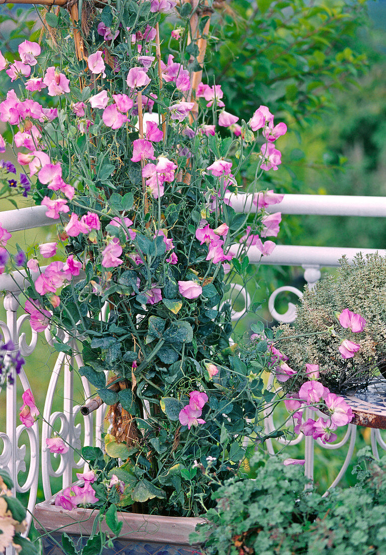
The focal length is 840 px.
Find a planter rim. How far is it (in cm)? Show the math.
Position in the image: (128, 531)
Endpoints: (33, 515), (193, 531)
Apparent size = sqrt((193 - 33)**2 + (531 - 515)**2) = 161 px
True size ~ 25.7 cm
Depth = focal length * true size / apparent size = 840 * 25.7 / 161 = 134.1 cm
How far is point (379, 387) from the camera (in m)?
1.498
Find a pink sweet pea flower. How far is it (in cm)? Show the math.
Position in the image: (28, 409)
Endpoints: (28, 389), (29, 427)
Apparent size = sqrt((29 - 28)**2 + (427 - 389)**2) = 38 px
True size ~ 6.2 cm
Depth = focal length * true size / apparent size = 840 * 6.2 / 38 = 137.1 cm
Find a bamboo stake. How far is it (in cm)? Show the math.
Position in the image: (142, 164)
Endpoints: (139, 90), (145, 214)
Apparent size = sqrt((145 - 139)**2 + (214 - 90)**2) = 124 px
True size ~ 19.4 cm
Depth = focal length * true size / apparent size = 840 * 19.4 / 124 = 131.4 cm
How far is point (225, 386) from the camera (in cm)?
136.1
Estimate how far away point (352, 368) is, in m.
1.429
